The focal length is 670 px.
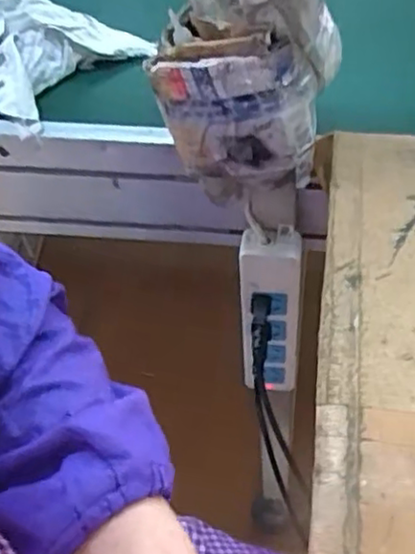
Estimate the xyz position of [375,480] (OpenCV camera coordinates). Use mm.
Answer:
(93, 113, 356)

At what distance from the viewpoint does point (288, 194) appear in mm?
577

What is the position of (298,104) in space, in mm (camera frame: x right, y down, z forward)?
(70, -128, 504)

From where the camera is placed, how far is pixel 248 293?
2.100 feet

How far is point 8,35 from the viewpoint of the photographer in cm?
67.0

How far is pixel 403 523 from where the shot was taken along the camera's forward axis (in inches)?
13.38

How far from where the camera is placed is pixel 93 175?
0.66 meters

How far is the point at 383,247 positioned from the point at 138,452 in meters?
0.26

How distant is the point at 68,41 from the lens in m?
0.69

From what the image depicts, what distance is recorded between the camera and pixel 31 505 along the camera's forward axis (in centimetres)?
28.8

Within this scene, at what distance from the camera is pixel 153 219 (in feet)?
2.26

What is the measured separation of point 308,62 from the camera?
1.588ft

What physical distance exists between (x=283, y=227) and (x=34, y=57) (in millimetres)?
294

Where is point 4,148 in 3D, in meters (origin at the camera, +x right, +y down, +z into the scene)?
(-0.185, -0.117, 0.642)
